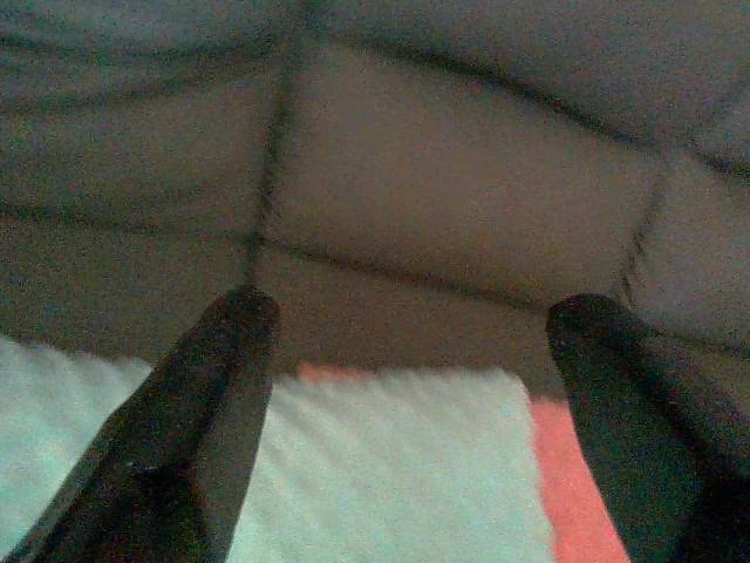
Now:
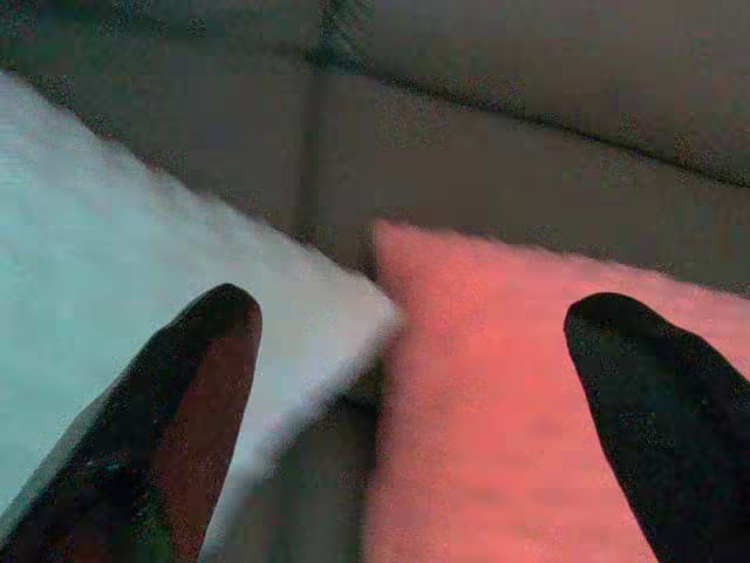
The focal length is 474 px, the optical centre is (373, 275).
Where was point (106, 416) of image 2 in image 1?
on the gripper
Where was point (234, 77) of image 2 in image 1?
[190, 261]
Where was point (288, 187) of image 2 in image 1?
hidden
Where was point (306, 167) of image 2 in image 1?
hidden
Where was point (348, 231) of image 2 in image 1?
[278, 370]
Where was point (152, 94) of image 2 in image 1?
[129, 277]
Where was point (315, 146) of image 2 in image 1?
hidden
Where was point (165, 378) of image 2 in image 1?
on the gripper
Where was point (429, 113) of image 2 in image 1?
[335, 278]
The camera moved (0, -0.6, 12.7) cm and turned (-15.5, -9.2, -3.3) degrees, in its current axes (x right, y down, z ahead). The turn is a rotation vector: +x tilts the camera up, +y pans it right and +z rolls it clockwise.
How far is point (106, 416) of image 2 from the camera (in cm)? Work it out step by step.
Same point in image 1: it moves with the camera, so can't triangulate
Depth by eye ≈ 6.1 cm
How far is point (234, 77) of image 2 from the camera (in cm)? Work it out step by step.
Same point in image 1: (190, 261)
Lens distortion: small
Corrected for the turn = (190, 261) rotated by (15.5, 9.2, 3.3) degrees = (272, 123)
Parallax in y = 123 − 77 = 46 px
Pixels from centre = 123 − 275 = -152 px
Depth = (focal length × move down − pixels from centre × move ahead) ÷ parallax = (474 × (-0.6) − (-152) × 12.7) ÷ 46 = (-284.4 − (-1930.4)) ÷ 46 = 1646 ÷ 46 = 35.8 cm
